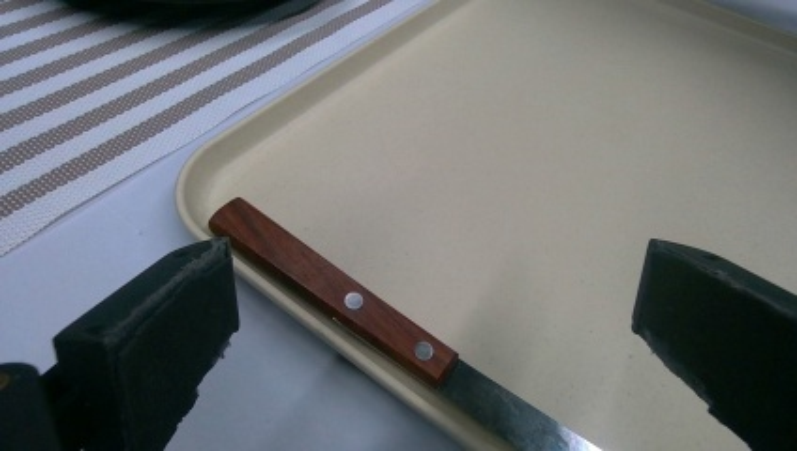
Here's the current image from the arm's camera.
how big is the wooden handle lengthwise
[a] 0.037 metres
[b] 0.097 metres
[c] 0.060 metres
[b]
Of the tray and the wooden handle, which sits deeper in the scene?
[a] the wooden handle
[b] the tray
[b]
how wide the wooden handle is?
0.014 metres.
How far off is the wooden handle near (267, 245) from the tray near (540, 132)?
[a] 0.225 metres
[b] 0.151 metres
[b]
